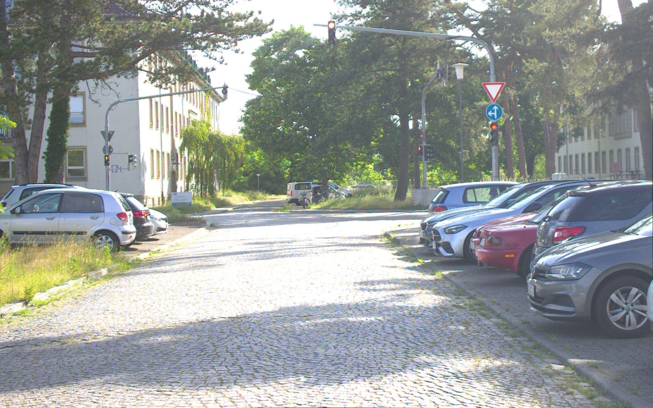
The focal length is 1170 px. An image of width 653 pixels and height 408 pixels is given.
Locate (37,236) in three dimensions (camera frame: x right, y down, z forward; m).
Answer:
(-6.33, 0.80, 25.71)

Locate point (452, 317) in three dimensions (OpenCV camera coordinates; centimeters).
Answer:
(151, 137, 1374)

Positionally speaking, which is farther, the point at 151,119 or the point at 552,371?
the point at 151,119

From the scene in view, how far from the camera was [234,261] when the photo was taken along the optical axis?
22.9m

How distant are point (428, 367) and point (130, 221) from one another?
17.0m

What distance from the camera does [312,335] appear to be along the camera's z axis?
11.7 m

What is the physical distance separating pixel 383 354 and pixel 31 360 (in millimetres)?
3159

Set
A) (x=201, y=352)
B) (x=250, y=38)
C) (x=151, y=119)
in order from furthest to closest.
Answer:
(x=151, y=119) > (x=250, y=38) > (x=201, y=352)

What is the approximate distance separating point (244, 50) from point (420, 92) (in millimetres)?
21718

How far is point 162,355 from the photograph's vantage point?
34.5 ft

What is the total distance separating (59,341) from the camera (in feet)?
39.1

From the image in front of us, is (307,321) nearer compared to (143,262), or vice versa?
(307,321)

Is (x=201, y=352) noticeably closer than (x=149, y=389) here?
No

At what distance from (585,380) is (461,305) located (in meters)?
5.76

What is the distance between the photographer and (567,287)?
37.3 feet

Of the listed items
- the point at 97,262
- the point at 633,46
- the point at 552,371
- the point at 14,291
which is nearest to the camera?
the point at 552,371

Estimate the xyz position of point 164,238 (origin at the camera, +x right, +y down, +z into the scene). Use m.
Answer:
(-4.77, 1.13, 34.82)

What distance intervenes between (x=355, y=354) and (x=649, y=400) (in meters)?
2.87

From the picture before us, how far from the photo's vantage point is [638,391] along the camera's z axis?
869 cm

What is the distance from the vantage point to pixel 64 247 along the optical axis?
2308cm

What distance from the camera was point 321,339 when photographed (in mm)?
11345

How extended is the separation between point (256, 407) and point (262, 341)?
3.39 meters

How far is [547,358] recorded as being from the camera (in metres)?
10.6
